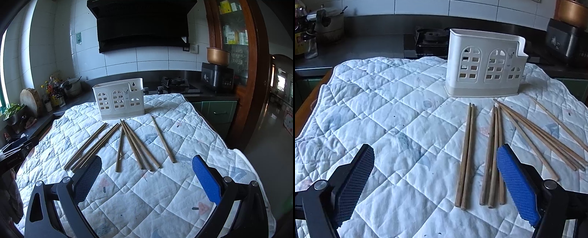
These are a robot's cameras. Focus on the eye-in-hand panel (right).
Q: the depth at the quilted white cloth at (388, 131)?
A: 12.4 inches
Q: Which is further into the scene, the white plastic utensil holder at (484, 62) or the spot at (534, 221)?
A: the white plastic utensil holder at (484, 62)
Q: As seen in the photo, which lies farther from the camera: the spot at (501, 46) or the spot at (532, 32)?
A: the spot at (532, 32)
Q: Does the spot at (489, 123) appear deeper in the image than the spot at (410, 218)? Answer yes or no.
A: yes
